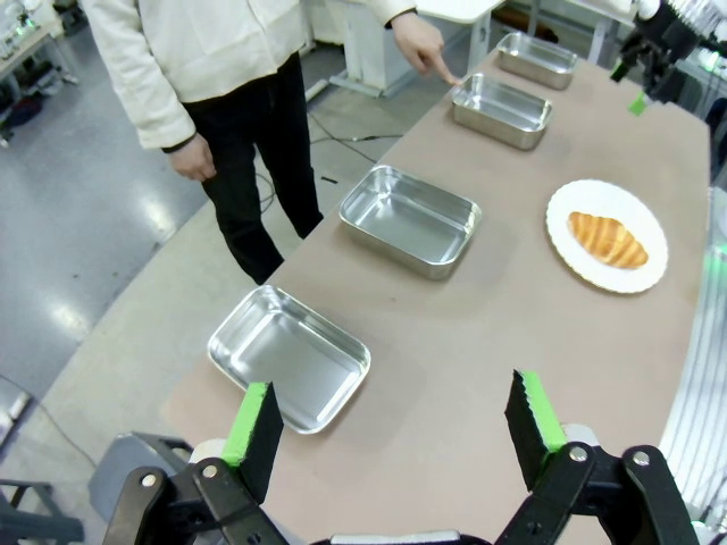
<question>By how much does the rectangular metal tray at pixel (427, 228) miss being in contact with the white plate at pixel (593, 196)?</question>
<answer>11.6 cm</answer>
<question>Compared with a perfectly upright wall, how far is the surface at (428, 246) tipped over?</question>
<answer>87 degrees</answer>
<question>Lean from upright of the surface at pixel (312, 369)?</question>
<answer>90 degrees</answer>
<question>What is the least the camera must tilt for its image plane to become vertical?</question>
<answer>59 degrees</answer>
